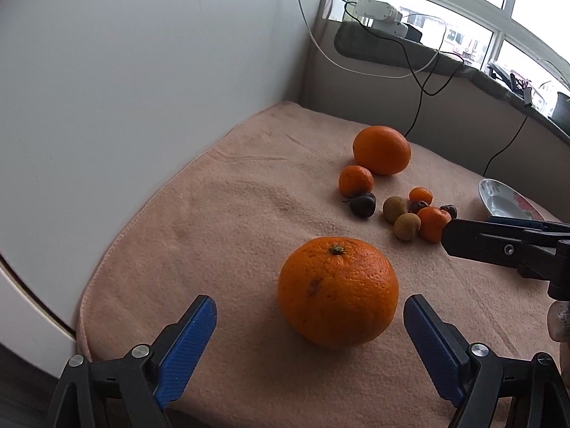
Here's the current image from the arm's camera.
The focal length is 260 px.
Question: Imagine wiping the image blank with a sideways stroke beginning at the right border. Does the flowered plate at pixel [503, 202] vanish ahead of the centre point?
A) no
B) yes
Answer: B

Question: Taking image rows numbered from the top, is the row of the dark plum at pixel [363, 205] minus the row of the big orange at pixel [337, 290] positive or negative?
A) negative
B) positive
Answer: A

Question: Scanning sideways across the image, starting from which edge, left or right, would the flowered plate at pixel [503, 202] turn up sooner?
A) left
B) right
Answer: B

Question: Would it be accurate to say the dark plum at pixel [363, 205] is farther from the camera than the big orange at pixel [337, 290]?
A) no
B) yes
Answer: B

